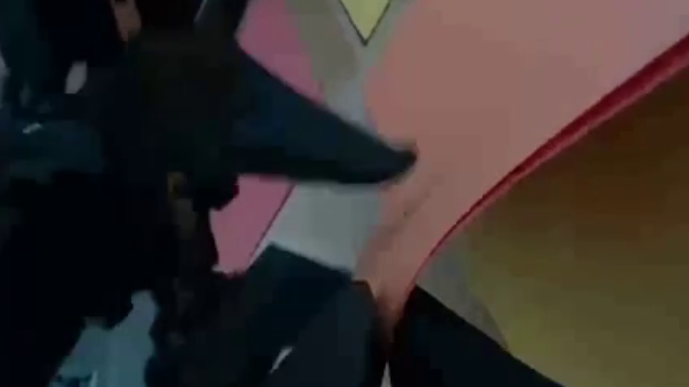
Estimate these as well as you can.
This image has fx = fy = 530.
Does the camera see the point at (481,368) from a shorter distance than the point at (243,74)? Yes or no? Yes
Tell me the distance from the viewpoint to the point at (657,292). 15.0 cm
By how much does the camera's distance to the point at (632,323) exceed its distance to the point at (465,381)? 9.0 cm
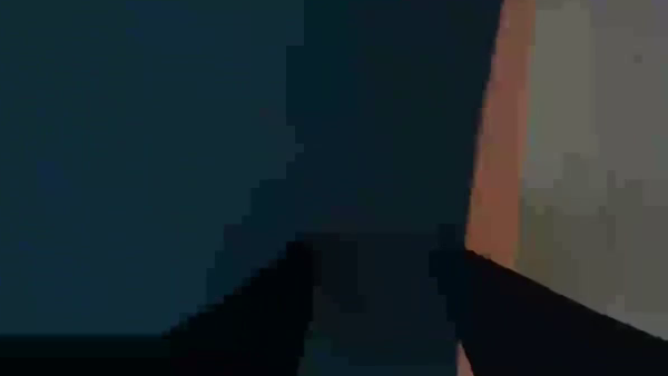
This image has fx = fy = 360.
Tell me the distance from the viewpoint to the point at (667,68). 10.7 cm
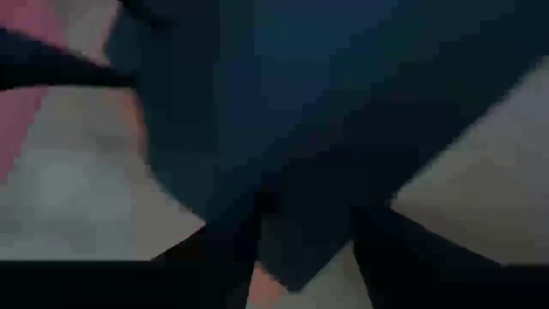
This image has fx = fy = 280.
Tell me the distance from the viewpoint to the point at (206,250). 6.2 cm
